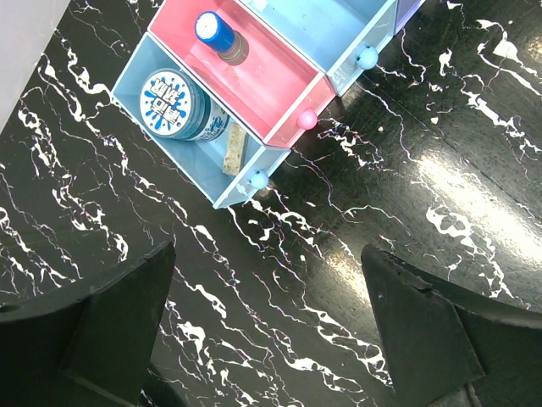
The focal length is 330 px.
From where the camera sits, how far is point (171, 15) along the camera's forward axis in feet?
1.05

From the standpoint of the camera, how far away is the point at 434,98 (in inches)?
12.12

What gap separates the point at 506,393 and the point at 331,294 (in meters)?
0.30

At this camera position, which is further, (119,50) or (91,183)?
(91,183)

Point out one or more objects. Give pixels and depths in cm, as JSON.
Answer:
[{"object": "round blue disc", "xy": [176, 105], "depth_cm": 30.6}, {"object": "light blue bin", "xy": [136, 76], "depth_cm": 33.6}, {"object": "pink bin", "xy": [271, 76], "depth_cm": 34.9}, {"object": "small pale clip", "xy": [230, 153], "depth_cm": 35.7}, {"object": "blue cylinder", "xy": [218, 35], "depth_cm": 29.9}]

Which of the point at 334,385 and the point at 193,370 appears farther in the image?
the point at 193,370

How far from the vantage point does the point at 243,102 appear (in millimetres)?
360

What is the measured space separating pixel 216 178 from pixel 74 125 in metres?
0.24

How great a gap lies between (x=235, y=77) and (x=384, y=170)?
0.19 m

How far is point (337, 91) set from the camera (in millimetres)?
320

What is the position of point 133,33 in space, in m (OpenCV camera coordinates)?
(-0.170, -0.212, 0.401)

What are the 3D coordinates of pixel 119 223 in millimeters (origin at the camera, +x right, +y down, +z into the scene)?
(-200, 22, 431)

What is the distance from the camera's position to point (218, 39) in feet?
0.99

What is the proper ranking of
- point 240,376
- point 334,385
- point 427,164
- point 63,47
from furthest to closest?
point 63,47 > point 240,376 > point 334,385 > point 427,164

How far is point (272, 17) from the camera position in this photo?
342mm

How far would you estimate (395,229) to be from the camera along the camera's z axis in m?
0.33

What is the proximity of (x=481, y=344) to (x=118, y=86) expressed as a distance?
1.189 feet

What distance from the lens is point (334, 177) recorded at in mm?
342
